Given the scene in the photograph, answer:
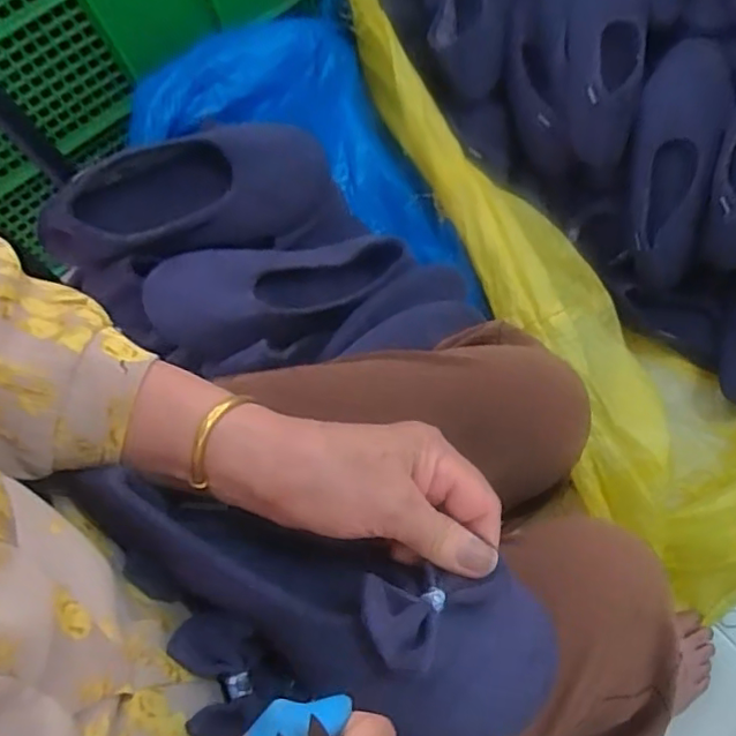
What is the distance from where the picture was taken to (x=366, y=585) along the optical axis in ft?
0.923

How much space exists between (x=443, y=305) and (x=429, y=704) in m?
0.424

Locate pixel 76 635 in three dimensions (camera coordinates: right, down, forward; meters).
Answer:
(-0.094, 0.091, 0.223)

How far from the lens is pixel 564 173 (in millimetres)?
846

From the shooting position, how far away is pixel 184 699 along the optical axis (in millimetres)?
295

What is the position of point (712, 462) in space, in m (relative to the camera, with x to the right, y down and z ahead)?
(0.448, 0.122, 0.755)

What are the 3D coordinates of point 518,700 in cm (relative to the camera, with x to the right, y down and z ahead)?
(7.0, 15.5, 27.0)

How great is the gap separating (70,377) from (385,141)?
2.064 feet

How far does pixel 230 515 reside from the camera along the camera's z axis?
1.137 feet

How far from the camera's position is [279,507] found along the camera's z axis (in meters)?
0.299

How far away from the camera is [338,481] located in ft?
0.946

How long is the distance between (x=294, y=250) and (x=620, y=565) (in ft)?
1.496

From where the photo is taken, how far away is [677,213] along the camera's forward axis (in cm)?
80.0

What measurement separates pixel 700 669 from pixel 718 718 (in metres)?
0.072

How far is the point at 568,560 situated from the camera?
0.337 meters

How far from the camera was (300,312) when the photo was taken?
0.631 meters

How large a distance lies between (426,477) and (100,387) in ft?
0.486

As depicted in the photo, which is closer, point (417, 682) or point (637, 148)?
point (417, 682)

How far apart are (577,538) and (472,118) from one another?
743 millimetres
